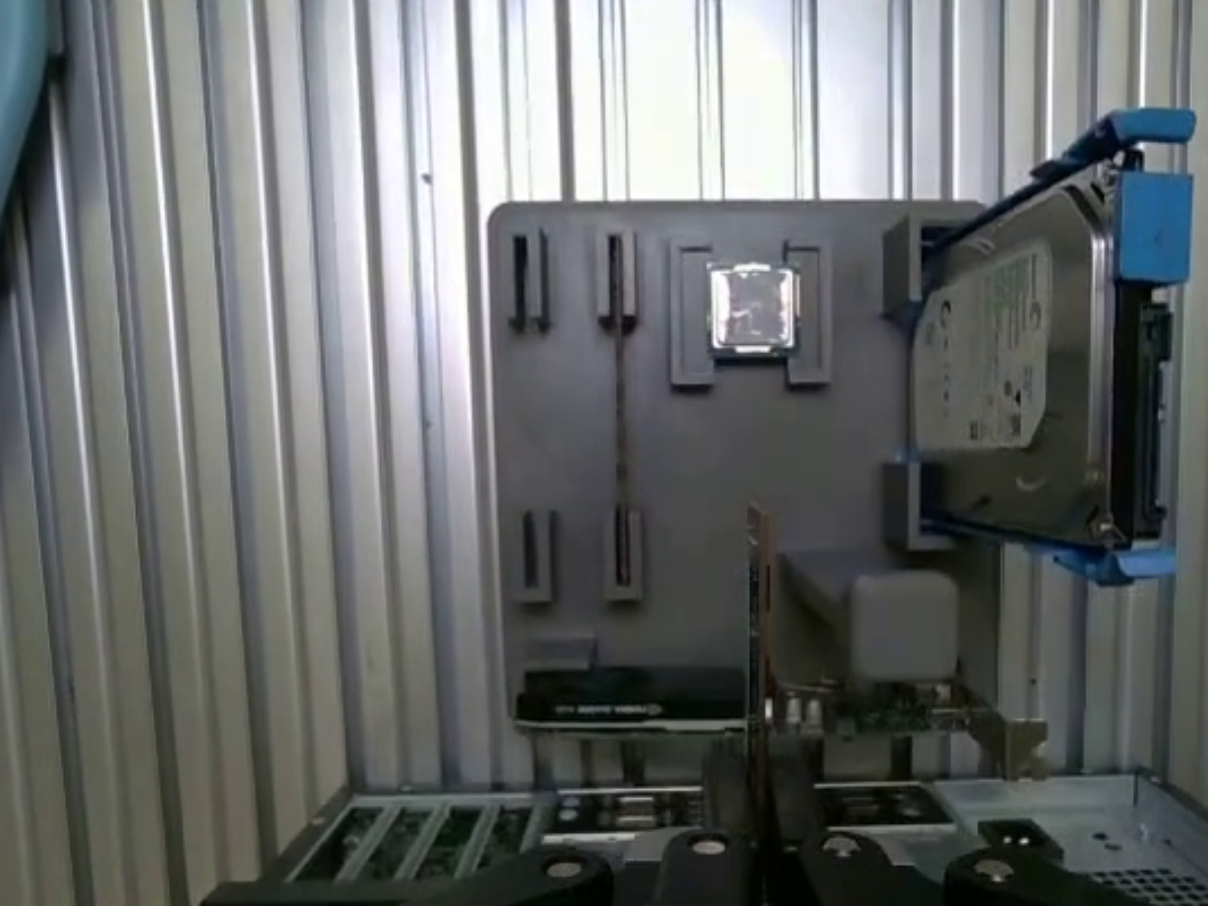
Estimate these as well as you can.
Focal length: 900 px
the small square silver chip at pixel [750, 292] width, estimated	34 millimeters
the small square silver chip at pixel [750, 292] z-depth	348 millimeters
